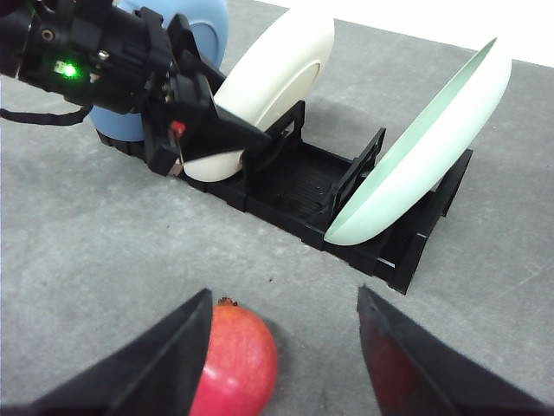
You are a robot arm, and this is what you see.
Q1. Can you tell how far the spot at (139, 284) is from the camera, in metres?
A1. 0.354 m

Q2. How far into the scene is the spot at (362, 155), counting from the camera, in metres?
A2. 0.357 m

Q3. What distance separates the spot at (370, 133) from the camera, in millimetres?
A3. 497 mm

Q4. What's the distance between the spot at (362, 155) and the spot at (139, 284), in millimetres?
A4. 233 mm

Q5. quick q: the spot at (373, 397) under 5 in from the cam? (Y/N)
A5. N

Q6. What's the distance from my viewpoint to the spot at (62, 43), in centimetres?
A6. 24.0 cm

